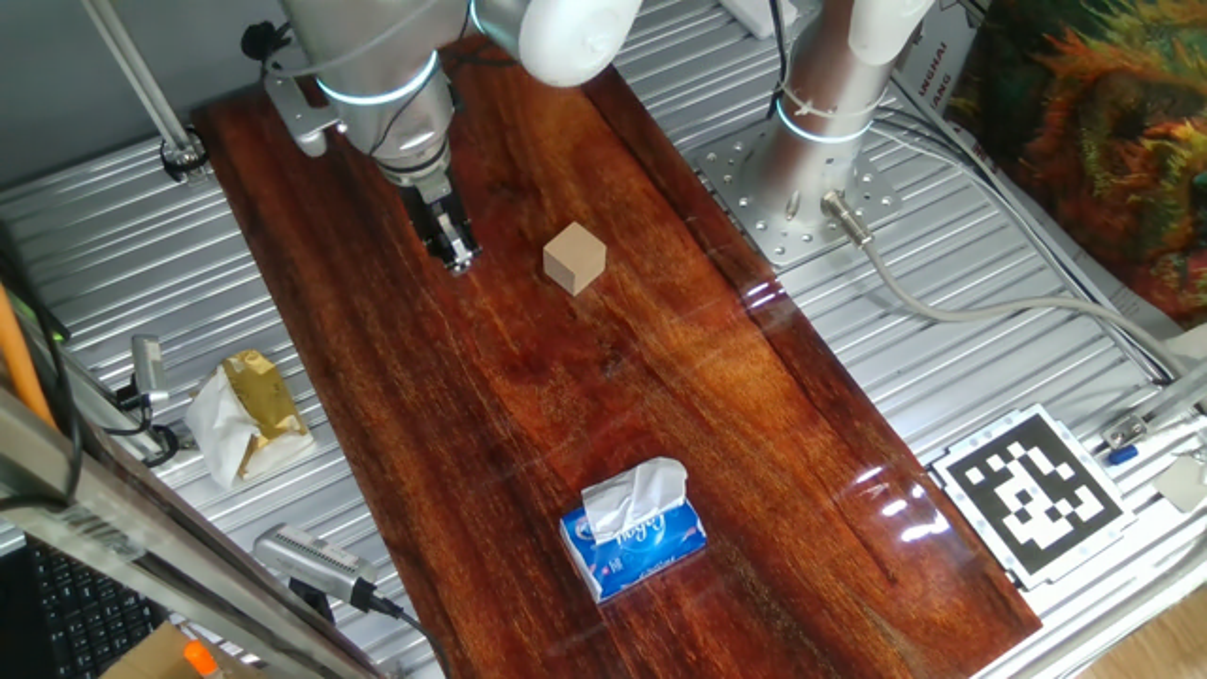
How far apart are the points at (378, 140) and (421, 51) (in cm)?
8.9
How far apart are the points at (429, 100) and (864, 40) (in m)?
0.49
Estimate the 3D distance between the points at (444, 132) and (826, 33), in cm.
46.5
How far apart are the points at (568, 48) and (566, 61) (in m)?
0.01
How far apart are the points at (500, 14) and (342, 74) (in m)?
0.14
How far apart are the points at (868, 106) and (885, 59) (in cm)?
7.4
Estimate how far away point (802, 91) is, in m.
1.04
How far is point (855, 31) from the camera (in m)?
0.92
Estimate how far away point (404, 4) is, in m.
0.63
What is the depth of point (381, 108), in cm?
69.8
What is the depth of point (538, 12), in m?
0.60
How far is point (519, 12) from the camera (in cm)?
61.2
